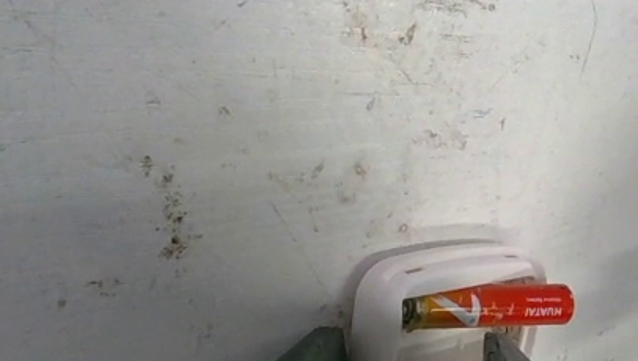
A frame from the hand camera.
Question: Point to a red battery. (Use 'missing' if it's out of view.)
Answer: (x=489, y=306)

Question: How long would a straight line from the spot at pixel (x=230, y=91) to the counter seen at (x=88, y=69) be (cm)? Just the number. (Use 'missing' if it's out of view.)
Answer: 2.3

